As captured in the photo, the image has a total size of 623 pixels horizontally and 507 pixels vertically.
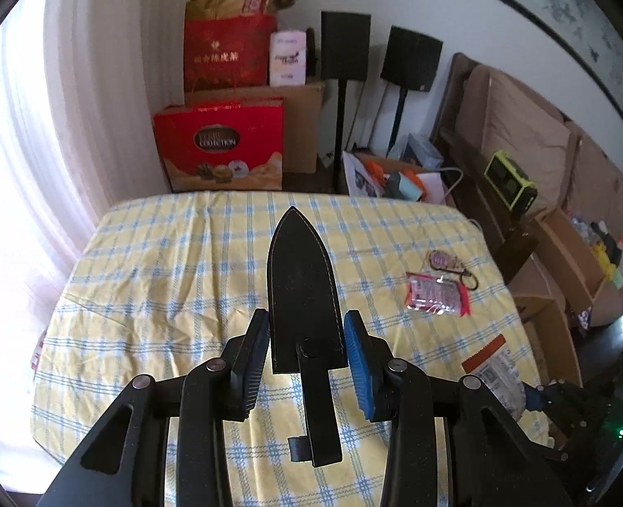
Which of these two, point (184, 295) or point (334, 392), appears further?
point (184, 295)

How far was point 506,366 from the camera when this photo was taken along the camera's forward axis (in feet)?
0.657

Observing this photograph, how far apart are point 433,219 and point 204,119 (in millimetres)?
526

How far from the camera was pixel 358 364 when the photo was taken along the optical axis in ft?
0.283

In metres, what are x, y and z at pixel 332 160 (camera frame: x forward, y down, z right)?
(0.819, -0.314, 0.071)

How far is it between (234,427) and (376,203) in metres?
0.334

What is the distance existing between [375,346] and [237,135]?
0.582 m

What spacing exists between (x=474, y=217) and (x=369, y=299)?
50.8 cm

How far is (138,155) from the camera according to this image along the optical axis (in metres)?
0.405

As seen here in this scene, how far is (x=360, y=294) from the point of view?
257 mm

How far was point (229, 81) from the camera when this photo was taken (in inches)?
20.29

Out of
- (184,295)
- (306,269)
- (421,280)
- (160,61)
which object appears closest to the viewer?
(306,269)

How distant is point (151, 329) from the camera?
8.02 inches

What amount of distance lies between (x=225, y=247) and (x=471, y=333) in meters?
0.297

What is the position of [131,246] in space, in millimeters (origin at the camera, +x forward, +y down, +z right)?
(273, -9, -236)

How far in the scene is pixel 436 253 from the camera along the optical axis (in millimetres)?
302

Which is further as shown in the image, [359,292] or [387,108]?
[387,108]

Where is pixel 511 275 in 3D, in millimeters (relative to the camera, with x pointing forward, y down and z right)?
(475, 55, 485)

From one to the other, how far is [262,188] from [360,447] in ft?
2.049

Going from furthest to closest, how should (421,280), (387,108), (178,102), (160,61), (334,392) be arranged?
(387,108), (178,102), (160,61), (421,280), (334,392)

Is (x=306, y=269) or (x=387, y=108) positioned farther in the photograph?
(x=387, y=108)

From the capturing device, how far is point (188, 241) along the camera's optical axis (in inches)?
11.10

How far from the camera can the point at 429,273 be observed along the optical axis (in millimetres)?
282
